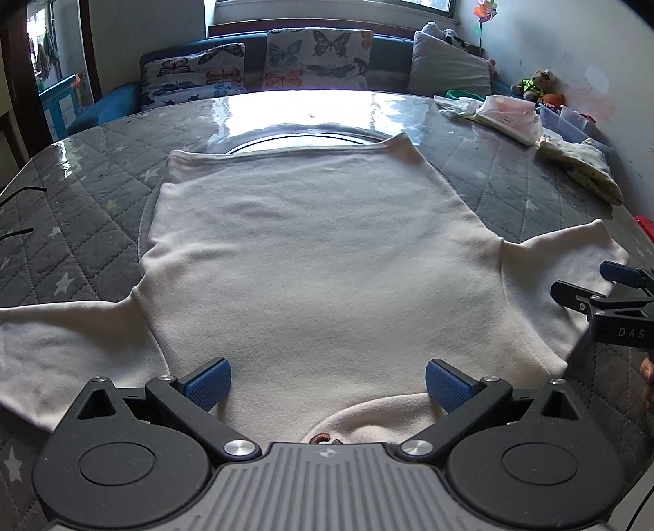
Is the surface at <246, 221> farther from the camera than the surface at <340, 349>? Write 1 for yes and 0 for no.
1
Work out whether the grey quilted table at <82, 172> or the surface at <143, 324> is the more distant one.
The grey quilted table at <82, 172>
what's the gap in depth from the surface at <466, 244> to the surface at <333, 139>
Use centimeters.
Around 11.5cm
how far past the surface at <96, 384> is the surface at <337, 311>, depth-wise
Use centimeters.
Around 10.5cm
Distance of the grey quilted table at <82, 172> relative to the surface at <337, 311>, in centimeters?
Around 40.5cm
